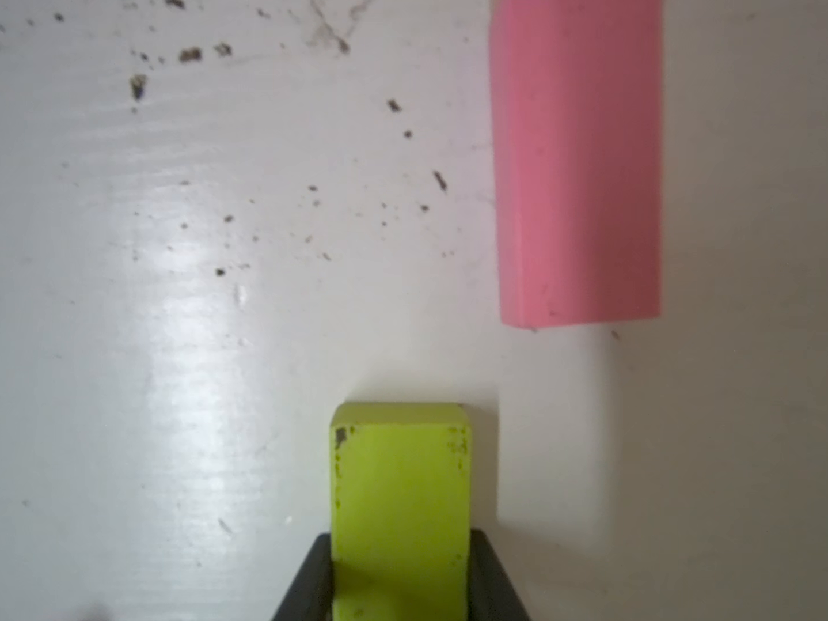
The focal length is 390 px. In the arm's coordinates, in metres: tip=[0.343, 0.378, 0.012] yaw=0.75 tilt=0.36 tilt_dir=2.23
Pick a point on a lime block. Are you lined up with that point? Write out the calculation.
Lime block: pixel (400, 478)
Where the gripper would land: (391, 561)
Error right in the picture ≈ 0.001 m
Error up in the picture ≈ 0.026 m
Picture right, in the arm's axes = (cos(yaw), sin(yaw)) = (cos(0.75), sin(0.75)) = (0.732, 0.682)
Picture up, in the arm's axes = (-sin(yaw), cos(yaw)) = (-0.682, 0.732)
Move = error right × picture right + error up × picture up = 0.001 × (0.732, 0.682) + 0.026 × (-0.682, 0.732) = (-0.017, 0.020) m
Target = tip + move = (0.343, 0.378) + (-0.017, 0.020) = (0.326, 0.398) m
Distance to move = √((-0.017)² + 0.020²) = 0.026 m
Lined up (within 0.02 m)? 0.026 ≥ 0.02, so no
